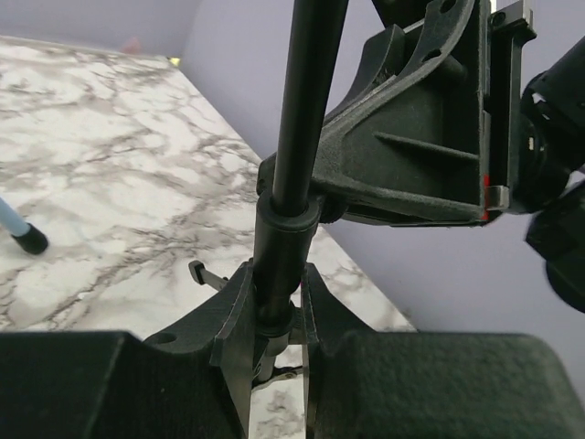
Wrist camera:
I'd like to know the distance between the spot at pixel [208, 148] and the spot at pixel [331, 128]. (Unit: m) About 0.487 m.
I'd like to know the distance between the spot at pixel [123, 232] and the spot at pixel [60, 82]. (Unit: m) About 0.264 m.
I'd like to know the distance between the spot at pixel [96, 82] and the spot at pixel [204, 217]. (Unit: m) About 0.275 m.
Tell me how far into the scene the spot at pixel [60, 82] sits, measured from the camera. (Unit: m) About 0.484 m.
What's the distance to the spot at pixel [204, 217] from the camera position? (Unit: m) About 0.466 m.
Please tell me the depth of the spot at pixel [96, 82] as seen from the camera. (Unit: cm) About 52.7 cm.
